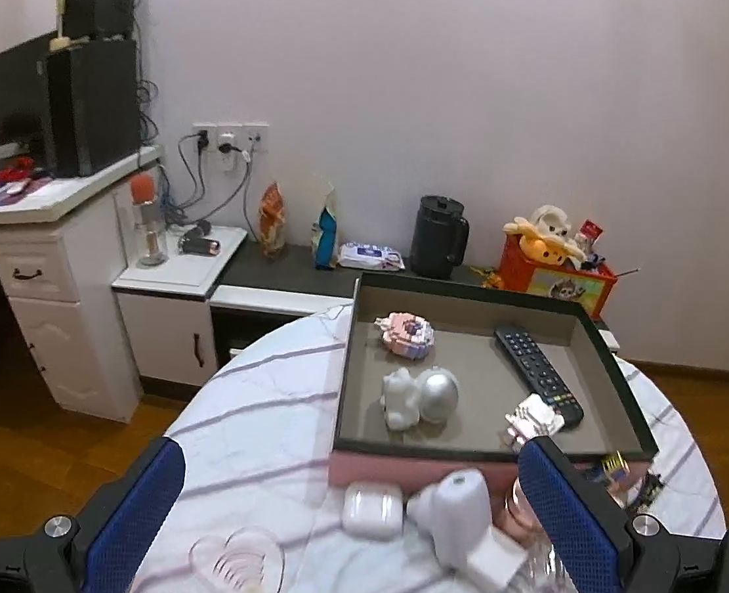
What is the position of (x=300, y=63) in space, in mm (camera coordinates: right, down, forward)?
(-177, -674, 1018)

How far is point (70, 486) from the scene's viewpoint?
849 millimetres

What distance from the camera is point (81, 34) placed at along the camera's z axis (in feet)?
2.246

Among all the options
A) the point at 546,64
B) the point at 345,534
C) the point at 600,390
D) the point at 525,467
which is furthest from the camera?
the point at 546,64

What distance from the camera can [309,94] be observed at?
3.507 feet

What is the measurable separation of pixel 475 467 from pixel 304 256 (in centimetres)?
103.7

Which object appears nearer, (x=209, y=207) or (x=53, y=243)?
(x=53, y=243)

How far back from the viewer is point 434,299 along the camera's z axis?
46.3 centimetres

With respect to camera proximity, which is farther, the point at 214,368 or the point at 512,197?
the point at 512,197

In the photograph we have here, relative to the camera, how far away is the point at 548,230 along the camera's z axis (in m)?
1.015

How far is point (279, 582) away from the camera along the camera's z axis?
212 mm

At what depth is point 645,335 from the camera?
57.44 inches

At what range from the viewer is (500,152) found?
3.716 ft

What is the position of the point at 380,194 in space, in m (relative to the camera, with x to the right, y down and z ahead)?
(0.050, -0.314, 1.223)

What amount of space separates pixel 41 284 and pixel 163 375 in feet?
1.646

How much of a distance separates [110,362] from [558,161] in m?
1.487

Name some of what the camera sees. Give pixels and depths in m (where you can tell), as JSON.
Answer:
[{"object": "clear heart-shaped dish", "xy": [237, 568]}, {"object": "white charger block", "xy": [493, 565], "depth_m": 0.222}, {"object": "white earbud case", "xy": [371, 509], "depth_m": 0.258}]

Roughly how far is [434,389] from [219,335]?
876mm
